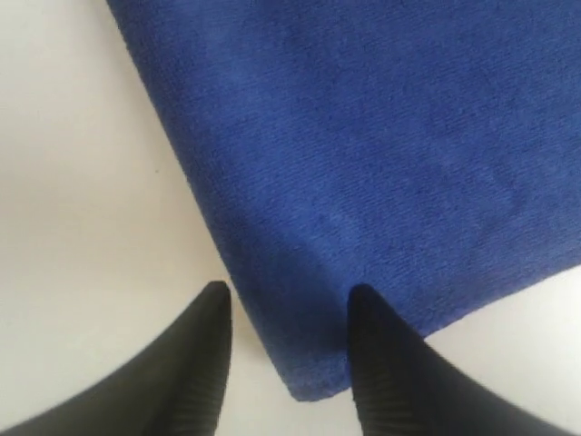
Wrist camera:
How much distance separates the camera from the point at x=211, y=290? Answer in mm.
109 mm

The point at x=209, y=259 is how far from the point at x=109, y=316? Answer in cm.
3.6 cm

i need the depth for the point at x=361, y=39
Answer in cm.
13.1 cm

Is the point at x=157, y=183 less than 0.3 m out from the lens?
yep

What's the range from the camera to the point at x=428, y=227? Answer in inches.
5.1 in

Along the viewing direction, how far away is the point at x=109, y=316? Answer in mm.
142 mm

